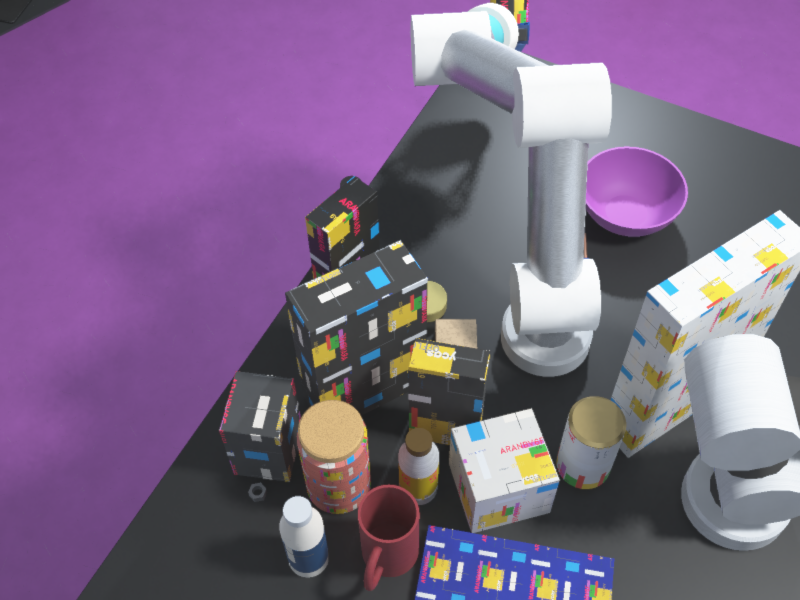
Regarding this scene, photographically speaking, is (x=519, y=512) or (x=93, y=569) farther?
(x=93, y=569)

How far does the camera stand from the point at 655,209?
147.0 cm

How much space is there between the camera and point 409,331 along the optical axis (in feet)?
3.908

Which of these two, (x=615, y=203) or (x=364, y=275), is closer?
(x=364, y=275)

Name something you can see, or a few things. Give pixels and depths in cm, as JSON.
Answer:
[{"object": "box", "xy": [261, 426], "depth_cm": 115.1}]

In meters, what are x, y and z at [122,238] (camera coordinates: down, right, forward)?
(-0.139, -0.628, 2.284)

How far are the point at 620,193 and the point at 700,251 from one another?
0.146m

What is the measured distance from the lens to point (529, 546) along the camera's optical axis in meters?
1.178

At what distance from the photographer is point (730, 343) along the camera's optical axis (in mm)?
1003

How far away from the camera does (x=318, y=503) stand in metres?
1.203

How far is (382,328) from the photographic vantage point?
1.154m

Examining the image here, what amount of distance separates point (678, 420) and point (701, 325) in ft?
0.862

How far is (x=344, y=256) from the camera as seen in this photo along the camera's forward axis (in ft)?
4.292

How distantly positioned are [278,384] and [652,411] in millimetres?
435

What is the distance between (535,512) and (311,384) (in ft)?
1.010

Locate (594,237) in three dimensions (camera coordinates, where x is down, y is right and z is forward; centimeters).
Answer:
(-9.0, 28.0, 145.1)

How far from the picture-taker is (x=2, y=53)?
2631 millimetres

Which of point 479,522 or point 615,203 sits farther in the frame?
point 615,203
